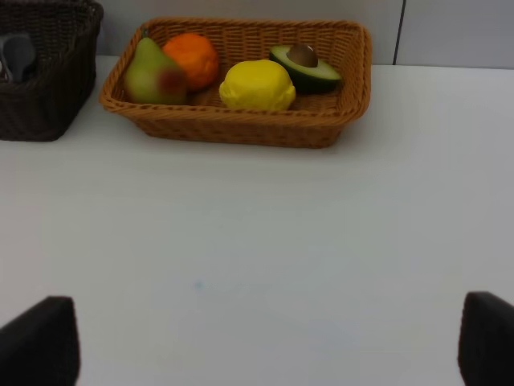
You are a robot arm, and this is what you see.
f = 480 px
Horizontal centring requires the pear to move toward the right.
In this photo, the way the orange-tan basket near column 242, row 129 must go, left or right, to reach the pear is left.
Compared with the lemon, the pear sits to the left in the photo.
